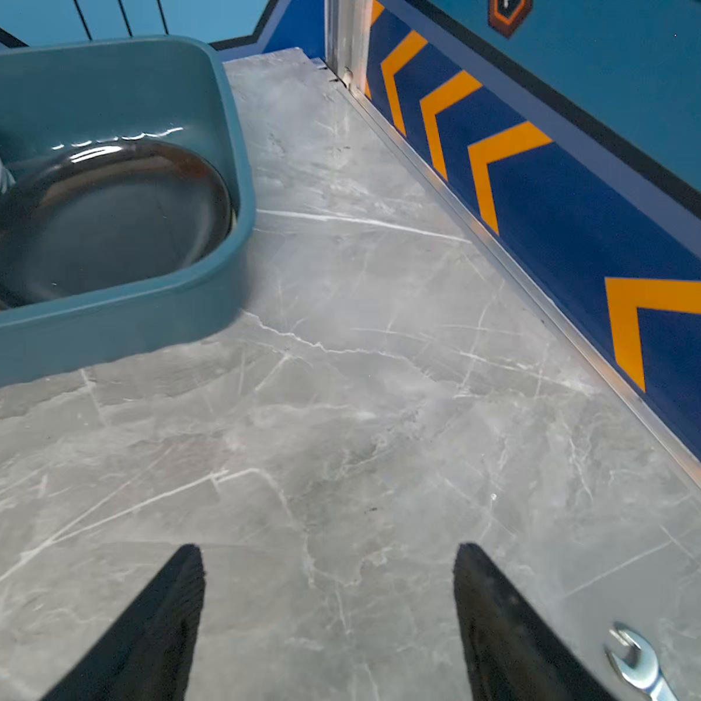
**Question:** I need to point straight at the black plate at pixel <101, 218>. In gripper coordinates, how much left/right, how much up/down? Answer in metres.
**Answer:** left 0.147 metres / up 0.037 metres

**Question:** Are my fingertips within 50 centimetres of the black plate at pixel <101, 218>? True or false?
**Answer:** true

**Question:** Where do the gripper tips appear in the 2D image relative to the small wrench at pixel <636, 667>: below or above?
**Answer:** above

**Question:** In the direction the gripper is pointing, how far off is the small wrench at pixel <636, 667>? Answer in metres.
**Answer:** approximately 0.027 metres

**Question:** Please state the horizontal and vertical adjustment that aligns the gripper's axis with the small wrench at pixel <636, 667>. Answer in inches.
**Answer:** right 5.2 inches / down 4.0 inches

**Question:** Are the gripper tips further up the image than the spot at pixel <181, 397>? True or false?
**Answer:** false

